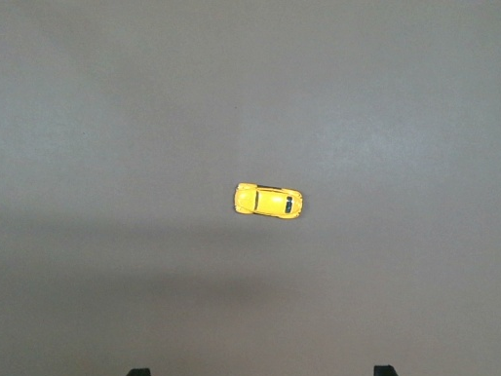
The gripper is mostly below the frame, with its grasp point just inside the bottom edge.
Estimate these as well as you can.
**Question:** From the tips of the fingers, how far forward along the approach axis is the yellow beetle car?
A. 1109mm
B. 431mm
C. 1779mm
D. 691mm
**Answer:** B

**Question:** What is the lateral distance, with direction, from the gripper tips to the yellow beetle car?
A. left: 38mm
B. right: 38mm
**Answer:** A

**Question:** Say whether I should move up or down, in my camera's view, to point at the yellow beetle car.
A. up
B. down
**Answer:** A

